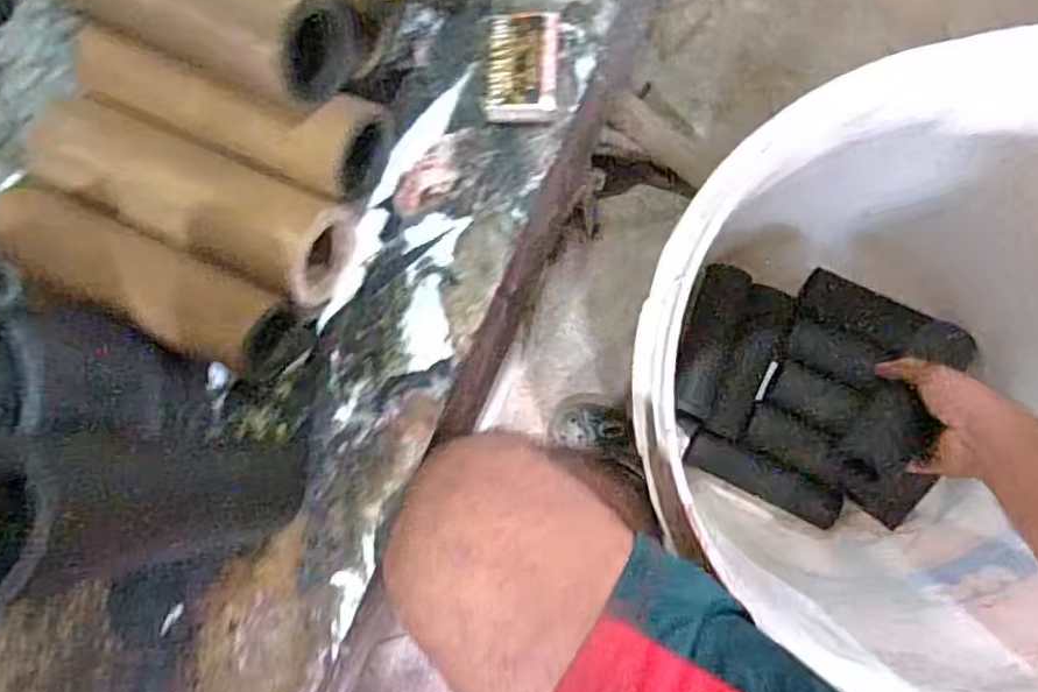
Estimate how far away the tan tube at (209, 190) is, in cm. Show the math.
Opposite edges: (30, 133), (344, 271)
Real span ≈ 19.3 cm
Span in the image = sqrt((344 - 30)^2 + (271 - 133)^2) = 343 px
Focal length ≈ 700 px
Depth = focal length * real span / span in the image = 700 * 19.3 / 343 = 39.4 cm
